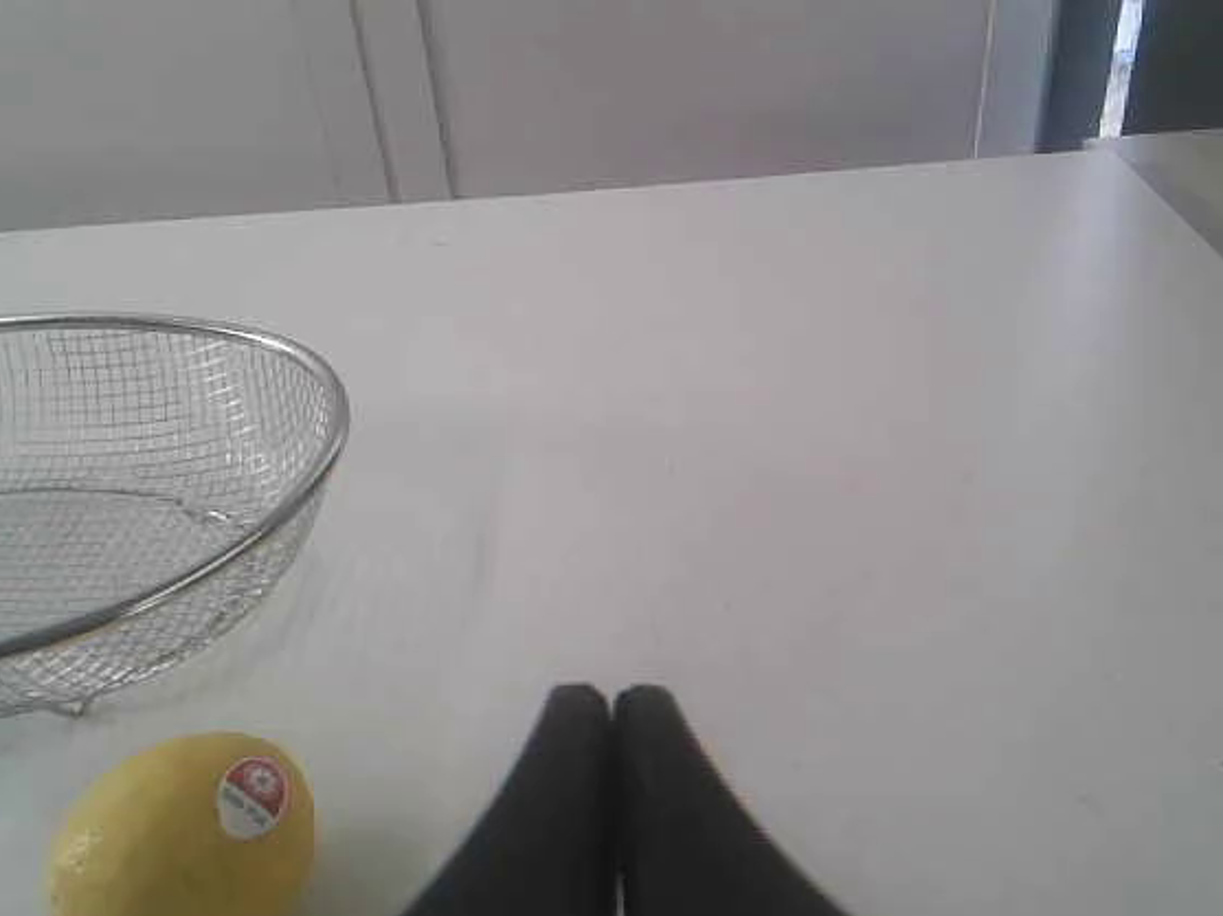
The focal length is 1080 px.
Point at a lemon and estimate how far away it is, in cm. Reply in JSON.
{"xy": [185, 859], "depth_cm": 24.7}
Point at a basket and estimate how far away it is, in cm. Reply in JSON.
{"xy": [326, 429], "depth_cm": 37.0}
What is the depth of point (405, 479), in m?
0.447
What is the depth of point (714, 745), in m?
0.322
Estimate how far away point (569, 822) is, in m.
0.088
